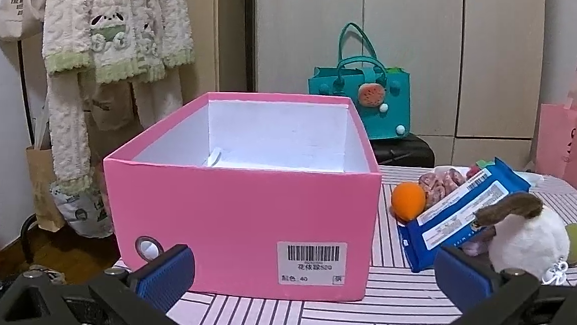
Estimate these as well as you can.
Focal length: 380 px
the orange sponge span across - 4.1 cm
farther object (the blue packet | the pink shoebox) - the blue packet
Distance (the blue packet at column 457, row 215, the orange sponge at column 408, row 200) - 7.7 cm
